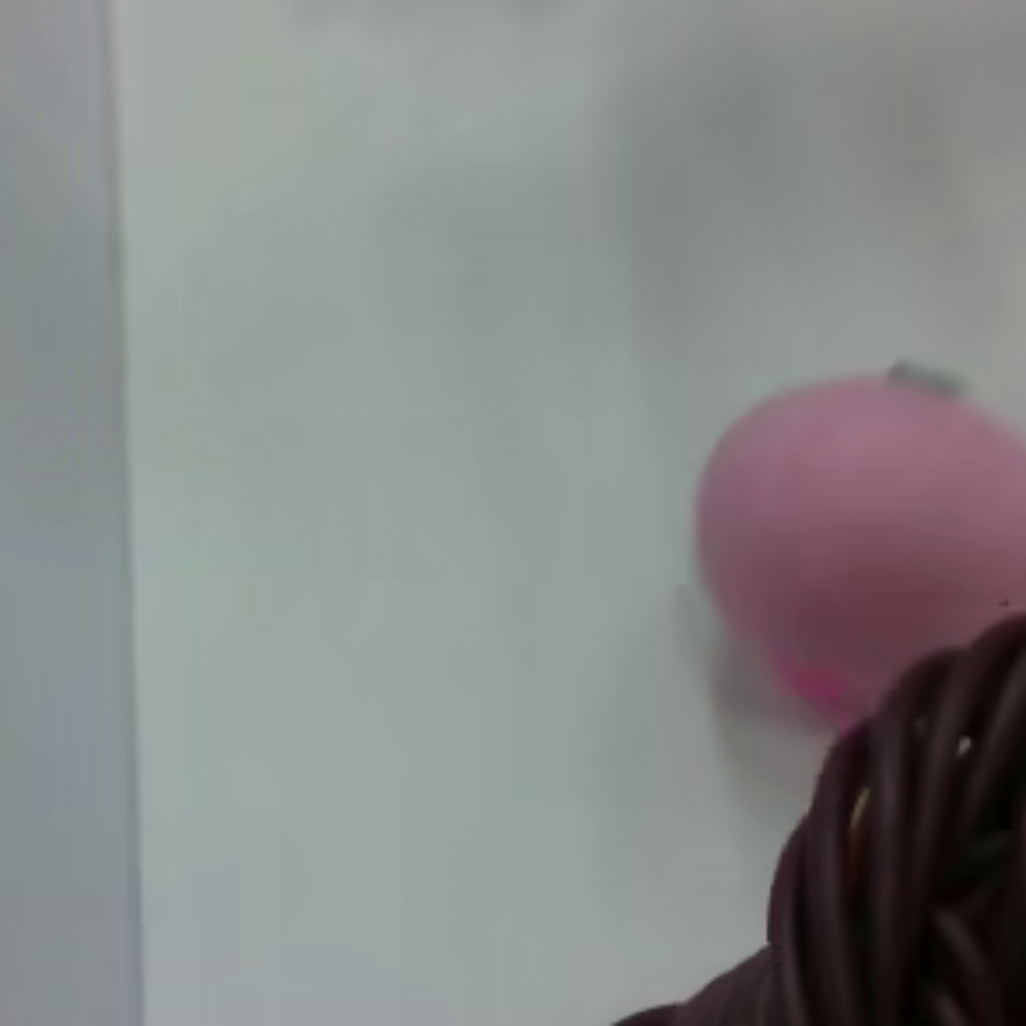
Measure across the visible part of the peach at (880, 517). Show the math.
True span ~ 6.4 cm
Opposite edges: (714, 618), (1019, 434)
Span in the image = sqrt((1019 - 714)**2 + (618 - 434)**2) = 356 px
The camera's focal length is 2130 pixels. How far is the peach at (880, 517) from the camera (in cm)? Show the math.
Depth = focal length * true span / span in the image = 2130 * 6.4 / 356 = 38.3 cm
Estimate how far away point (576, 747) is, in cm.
44.9
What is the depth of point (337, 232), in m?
0.563
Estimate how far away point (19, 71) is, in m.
0.575
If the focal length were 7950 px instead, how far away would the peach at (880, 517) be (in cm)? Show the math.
Depth = focal length * true span / span in the image = 7950 * 6.4 / 356 = 142.9 cm
